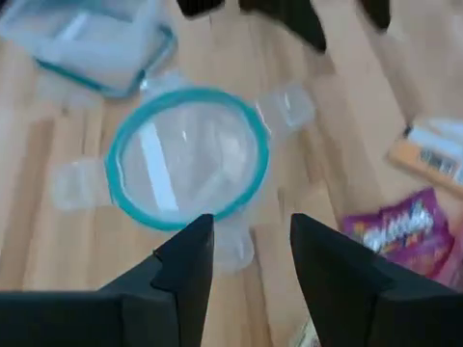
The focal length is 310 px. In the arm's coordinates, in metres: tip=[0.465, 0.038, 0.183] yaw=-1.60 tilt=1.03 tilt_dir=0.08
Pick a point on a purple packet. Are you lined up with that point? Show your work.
Purple packet: at (403, 231)
Going straight down, the gripper lands at: (282, 332)
Offset right in the image ≈ 0.105 m
Offset up in the image ≈ 0.066 m
Image right, in the arm's axes = (cos(yaw), sin(yaw)) = (cos(-1.60), sin(-1.60)) = (-0.029, -1.000)
Image up, in the arm's axes = (-sin(yaw), cos(yaw)) = (1.000, -0.029)
Move = offset right · image right + offset up · image up = 0.105 · (-0.029, -1.000) + 0.066 · (1.000, -0.029) = (0.063, -0.107) m
Target = tip + move = (0.465, 0.038) + (0.063, -0.107) = (0.528, -0.069) m
Distance to move = √(0.063² + (-0.107)²) = 0.124 m
Lined up (within 0.02 m)? 0.124 ≥ 0.02, so no
